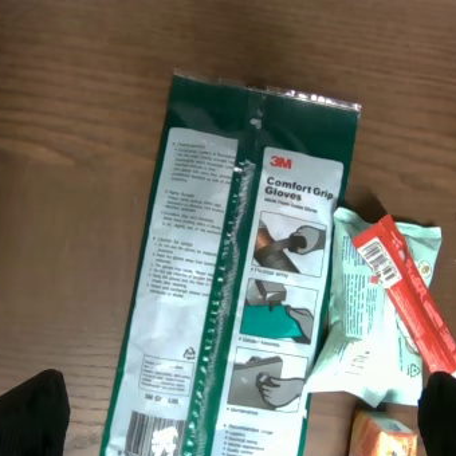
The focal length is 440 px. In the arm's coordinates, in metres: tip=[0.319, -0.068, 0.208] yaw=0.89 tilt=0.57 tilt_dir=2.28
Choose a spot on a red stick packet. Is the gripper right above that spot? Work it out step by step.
Red stick packet: at (381, 246)
Spot straight below the gripper: (204, 322)
Offset right in the picture ≈ 0.113 m
Offset up in the picture ≈ 0.051 m
Picture right, in the arm's axes = (cos(yaw), sin(yaw)) = (cos(0.89), sin(0.89)) = (0.629, 0.777)
Picture up, in the arm's axes = (-sin(yaw), cos(yaw)) = (-0.777, 0.629)
Move = offset right × picture right + offset up × picture up = 0.113 × (0.629, 0.777) + 0.051 × (-0.777, 0.629) = (0.031, 0.120) m
New position = tip + move = (0.319, -0.068) + (0.031, 0.120) = (0.350, 0.052) m
Distance to move = √(0.031² + 0.120²) = 0.124 m
Lined up (within 0.02 m)? 0.124 ≥ 0.02, so no
